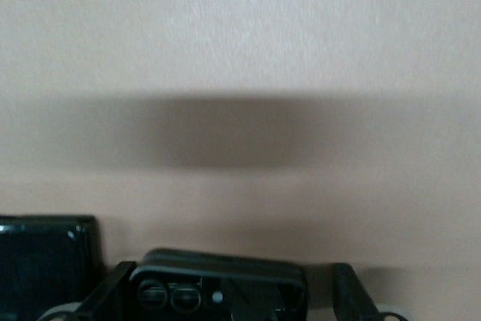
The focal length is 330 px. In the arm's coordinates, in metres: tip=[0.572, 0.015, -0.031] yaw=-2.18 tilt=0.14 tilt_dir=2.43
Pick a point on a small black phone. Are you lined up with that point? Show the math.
Small black phone: pixel (219, 301)
Going straight down, the gripper lands at: (235, 272)
Gap right in the picture ≈ -0.002 m
Gap up in the picture ≈ 0.010 m, ignoring height (the point only appears below the landing spot because of the viewpoint)
Picture right, in the arm's axes = (cos(yaw), sin(yaw)) = (cos(-2.18), sin(-2.18)) = (-0.572, -0.820)
Picture up, in the arm's axes = (-sin(yaw), cos(yaw)) = (0.820, -0.572)
Move = gap right × picture right + gap up × picture up = -0.002 × (-0.572, -0.820) + 0.010 × (0.820, -0.572) = (0.009, -0.004) m
Target = tip + move = (0.572, 0.015) + (0.009, -0.004) = (0.581, 0.011) m
Distance to move = √(0.009² + (-0.004)²) = 0.010 m
Lined up (within 0.02 m)? 0.010 < 0.02, so yes
